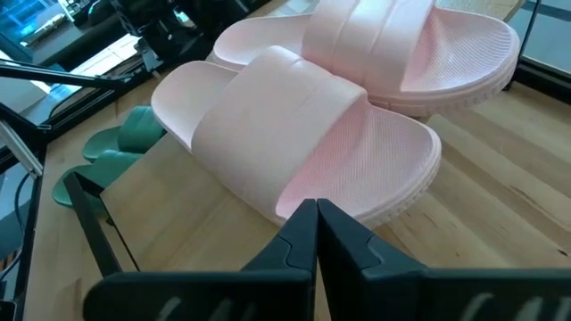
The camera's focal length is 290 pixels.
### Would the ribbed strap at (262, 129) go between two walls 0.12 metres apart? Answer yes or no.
yes

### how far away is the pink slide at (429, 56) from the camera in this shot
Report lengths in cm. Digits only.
19.5

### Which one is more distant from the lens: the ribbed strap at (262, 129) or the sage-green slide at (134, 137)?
sage-green slide

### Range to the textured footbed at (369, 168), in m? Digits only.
0.166

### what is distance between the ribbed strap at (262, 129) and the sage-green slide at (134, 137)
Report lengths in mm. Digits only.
382

